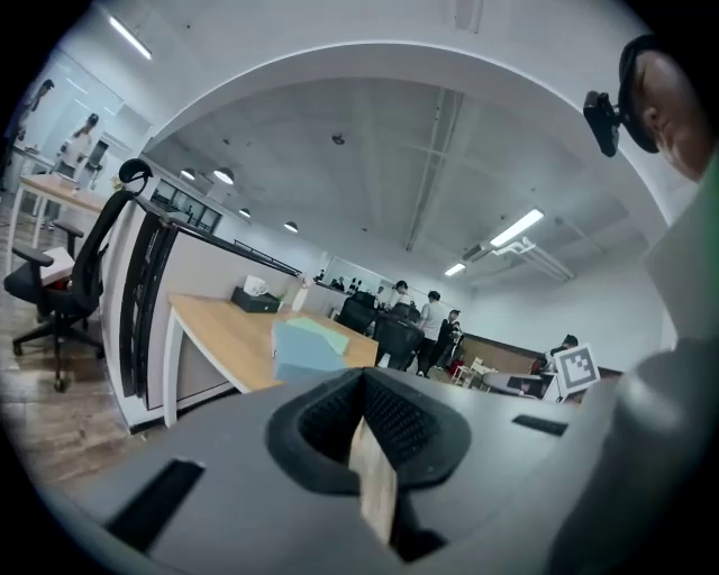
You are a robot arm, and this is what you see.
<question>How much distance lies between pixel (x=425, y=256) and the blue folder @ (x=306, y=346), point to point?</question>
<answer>Close to 6.02 m.</answer>
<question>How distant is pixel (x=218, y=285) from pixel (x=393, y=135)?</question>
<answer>They're about 3.08 m apart.</answer>
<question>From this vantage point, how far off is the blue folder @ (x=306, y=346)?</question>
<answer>About 0.58 m.</answer>
